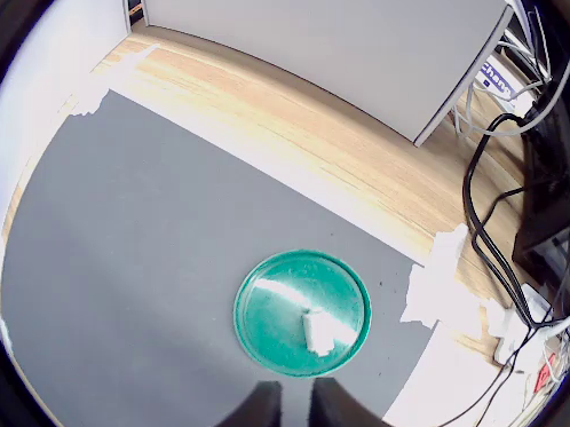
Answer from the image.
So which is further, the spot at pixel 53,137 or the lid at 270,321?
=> the spot at pixel 53,137
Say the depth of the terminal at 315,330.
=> about 18.4 cm
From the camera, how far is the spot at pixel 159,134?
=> about 23.4 cm
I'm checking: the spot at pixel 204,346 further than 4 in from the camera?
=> yes
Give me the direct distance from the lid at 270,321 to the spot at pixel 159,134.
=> about 16.4 cm
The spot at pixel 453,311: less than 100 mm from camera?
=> no
